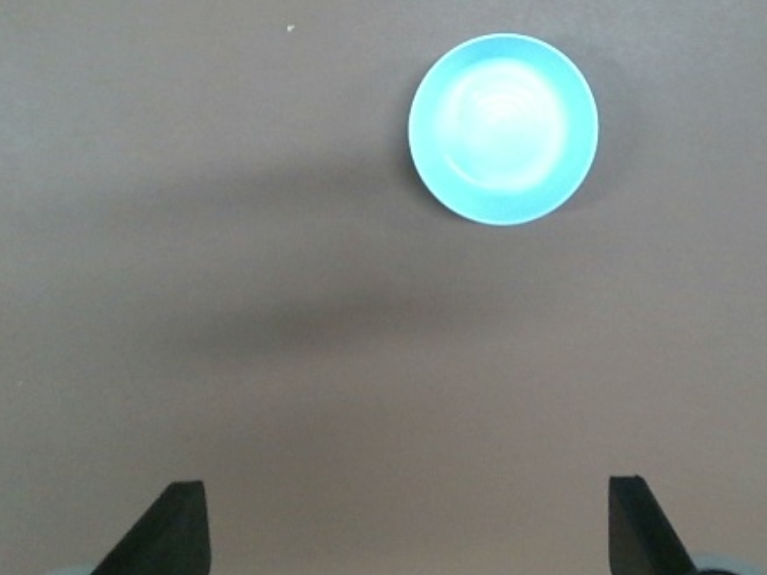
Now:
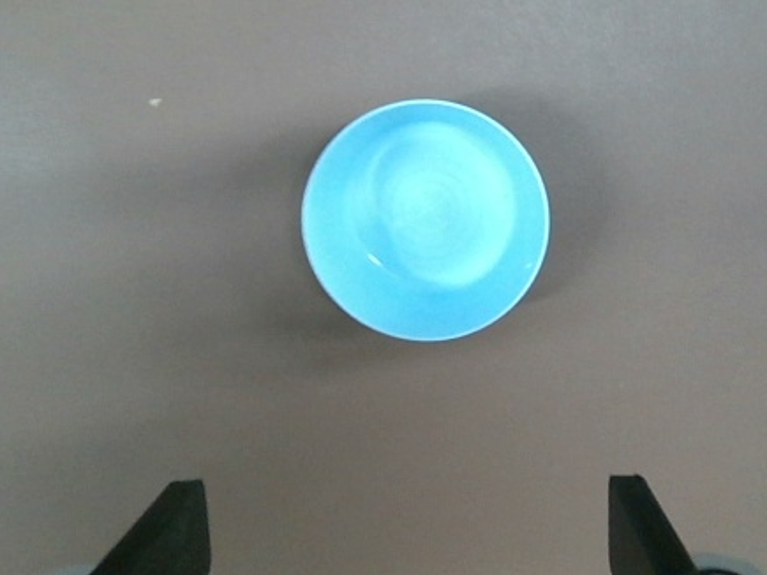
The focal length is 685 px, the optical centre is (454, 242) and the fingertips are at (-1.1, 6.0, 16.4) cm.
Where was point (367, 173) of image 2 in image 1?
[455, 96]
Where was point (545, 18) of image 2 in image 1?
out of view
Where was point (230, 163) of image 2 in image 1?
[347, 81]
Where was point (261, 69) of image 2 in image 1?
[378, 8]
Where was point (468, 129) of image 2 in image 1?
[537, 64]
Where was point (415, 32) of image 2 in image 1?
out of view
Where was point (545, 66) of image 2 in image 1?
[599, 21]
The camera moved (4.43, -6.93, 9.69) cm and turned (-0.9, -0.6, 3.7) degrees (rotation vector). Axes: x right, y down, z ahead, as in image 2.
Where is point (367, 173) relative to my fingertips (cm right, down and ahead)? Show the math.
In image 1: (455, 96)
Lens distortion: small
With the camera's turn undone = (455, 96) rotated by (0.9, 0.6, -3.7) degrees = (452, 85)
Disparity in y = 85 - 173 = -88 px
Pixels from centre = 85 - 242 = -157 px
Depth = (focal length · move down - pixels from centre · move ahead) / disparity = (685 · (-6.93) - (-157) · 9.69) / (-88) = (-4747.05 - (-1521.33)) / (-88) = -3225.72 / (-88) = 36.7 cm
Right of the camera = (x - centre x) · depth / focal length = (367 - 454) · 36.7 / 685 = -4.7 cm
Down from the camera = (y - centre y) · depth / focal length = (173 - 242) · 36.7 / 685 = -3.7 cm
Offset = (right, down, depth) - fingertips = (-4.7, -3.7, 36.7) - (-1.1, 6.0, 16.4) = (-3.6, -9.7, 20.3) cm
Between the fingers? no
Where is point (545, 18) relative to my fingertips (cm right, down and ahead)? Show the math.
In image 1: out of view, so can't triangulate
Depth ≈ 35.3 cm
Right of the camera = (x - centre x) · depth / focal length = (545 - 454) · 35.3 / 685 = 4.7 cm
Down from the camera = (y - centre y) · depth / focal length = (18 - 242) · 35.3 / 685 = -11.5 cm
Offset = (right, down, depth) - fingertips = (4.7, -11.5, 35.3) - (-1.1, 6.0, 16.4) = (5.8, -17.5, 18.9) cm
Between the fingers? no
